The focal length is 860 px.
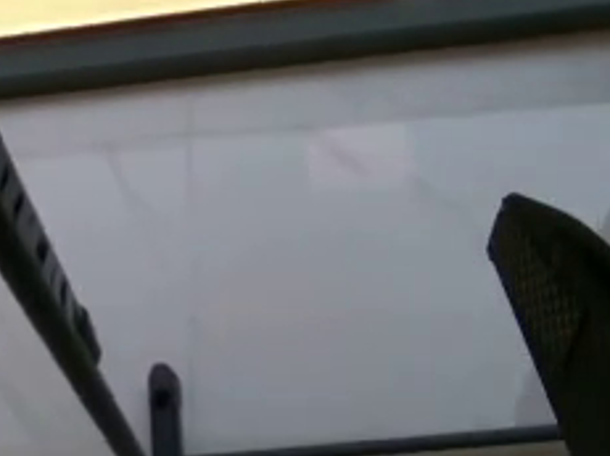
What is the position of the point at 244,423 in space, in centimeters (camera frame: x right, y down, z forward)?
(-6.3, 20.0, 90.3)

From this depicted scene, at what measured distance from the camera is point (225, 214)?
101.6cm

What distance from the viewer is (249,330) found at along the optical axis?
0.95 metres

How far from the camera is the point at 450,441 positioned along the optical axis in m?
0.89

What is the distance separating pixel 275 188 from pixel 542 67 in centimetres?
34.3

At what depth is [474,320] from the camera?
96.1cm

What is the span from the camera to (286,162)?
1.05 metres

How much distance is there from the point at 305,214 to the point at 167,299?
0.605 ft

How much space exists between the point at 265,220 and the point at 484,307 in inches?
9.72

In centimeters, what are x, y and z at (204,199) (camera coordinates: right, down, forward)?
(-11.8, -3.5, 102.5)

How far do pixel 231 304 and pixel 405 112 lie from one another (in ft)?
1.03

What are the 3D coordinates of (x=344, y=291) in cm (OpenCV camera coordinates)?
(3.8, 6.8, 97.6)

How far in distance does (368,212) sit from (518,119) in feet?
0.67

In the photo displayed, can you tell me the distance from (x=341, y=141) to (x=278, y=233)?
142mm

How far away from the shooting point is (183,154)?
1.05 metres

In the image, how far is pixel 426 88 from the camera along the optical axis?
1.10 meters

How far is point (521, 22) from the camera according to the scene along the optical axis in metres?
1.11

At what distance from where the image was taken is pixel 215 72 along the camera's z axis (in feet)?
3.63
